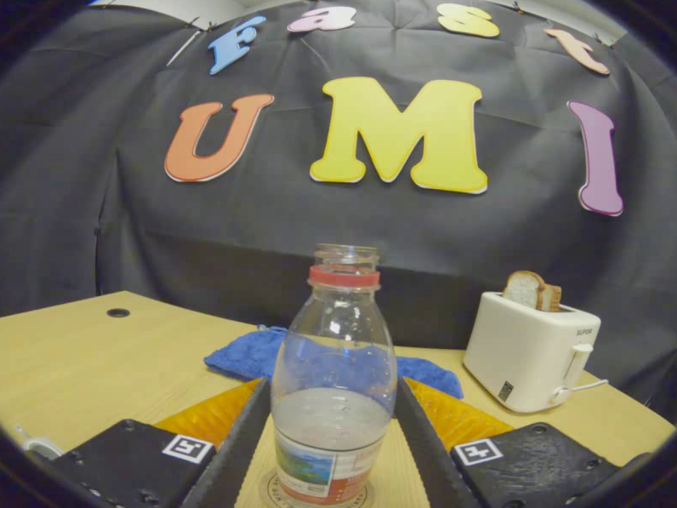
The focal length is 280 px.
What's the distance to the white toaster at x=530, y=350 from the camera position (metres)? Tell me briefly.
The estimated depth of the white toaster at x=530, y=350 from the camera is 0.274m.

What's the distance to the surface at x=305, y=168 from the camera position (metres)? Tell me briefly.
The estimated depth of the surface at x=305, y=168 from the camera is 0.573m.

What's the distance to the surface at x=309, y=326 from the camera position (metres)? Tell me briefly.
The estimated depth of the surface at x=309, y=326 from the camera is 0.114m.

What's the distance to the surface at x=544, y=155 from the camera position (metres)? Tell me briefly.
The estimated depth of the surface at x=544, y=155 from the camera is 0.415m.

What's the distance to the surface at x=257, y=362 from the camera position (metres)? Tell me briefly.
The estimated depth of the surface at x=257, y=362 from the camera is 0.327m.

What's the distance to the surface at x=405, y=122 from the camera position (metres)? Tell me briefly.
The estimated depth of the surface at x=405, y=122 from the camera is 0.511m.

